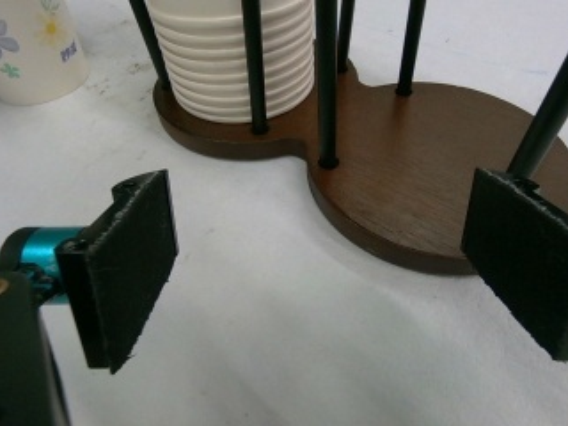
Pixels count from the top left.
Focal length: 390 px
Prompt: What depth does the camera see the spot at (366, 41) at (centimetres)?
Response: about 24.8 centimetres

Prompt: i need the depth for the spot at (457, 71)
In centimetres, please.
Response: about 21.9 centimetres

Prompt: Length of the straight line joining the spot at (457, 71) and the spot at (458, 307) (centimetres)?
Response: about 15.2 centimetres

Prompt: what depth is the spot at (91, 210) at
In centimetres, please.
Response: about 16.3 centimetres

